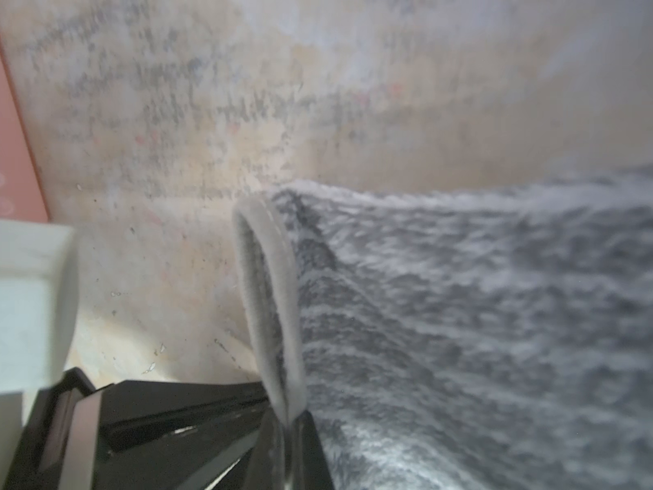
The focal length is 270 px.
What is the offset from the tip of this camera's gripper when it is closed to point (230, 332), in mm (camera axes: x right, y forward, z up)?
(-44, 53, 9)

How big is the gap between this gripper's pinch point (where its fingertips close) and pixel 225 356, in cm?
7.7

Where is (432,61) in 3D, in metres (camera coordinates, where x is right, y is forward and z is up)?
(0.031, 0.087, 0.051)

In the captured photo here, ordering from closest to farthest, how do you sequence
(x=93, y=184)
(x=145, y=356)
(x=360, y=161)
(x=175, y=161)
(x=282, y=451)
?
(x=282, y=451), (x=360, y=161), (x=175, y=161), (x=93, y=184), (x=145, y=356)

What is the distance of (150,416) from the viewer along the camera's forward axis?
93mm

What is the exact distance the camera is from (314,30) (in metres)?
0.095

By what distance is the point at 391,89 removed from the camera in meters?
0.092

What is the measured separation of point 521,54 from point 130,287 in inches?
8.30

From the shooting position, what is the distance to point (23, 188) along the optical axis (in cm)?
15.7

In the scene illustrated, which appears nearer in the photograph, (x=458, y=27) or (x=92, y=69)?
(x=458, y=27)

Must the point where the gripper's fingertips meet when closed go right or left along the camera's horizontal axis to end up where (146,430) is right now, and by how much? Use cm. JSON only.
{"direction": "left", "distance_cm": 5.6}

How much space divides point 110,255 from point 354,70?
175 millimetres

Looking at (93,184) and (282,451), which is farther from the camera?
(93,184)

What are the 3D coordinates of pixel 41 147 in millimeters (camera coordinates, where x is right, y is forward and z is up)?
(-182, 158, 58)

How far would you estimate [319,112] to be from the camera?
0.330 feet

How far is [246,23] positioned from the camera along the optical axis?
10.1 centimetres

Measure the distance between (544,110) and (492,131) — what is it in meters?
0.012

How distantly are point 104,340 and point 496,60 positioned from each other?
10.67 inches

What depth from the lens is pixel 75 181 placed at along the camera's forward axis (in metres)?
0.156

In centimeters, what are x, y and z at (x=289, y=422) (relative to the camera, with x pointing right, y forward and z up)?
(-1.3, 9.1, -5.7)

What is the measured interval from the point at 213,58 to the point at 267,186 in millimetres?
52

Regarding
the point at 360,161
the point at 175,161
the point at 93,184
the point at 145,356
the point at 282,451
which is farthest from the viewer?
the point at 145,356

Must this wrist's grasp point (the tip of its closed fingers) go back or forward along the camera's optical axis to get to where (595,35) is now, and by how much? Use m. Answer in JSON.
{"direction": "back", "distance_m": 0.017}

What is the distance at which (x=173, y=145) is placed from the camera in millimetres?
126

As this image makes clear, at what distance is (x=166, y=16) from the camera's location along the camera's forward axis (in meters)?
0.111

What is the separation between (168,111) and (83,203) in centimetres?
9.4
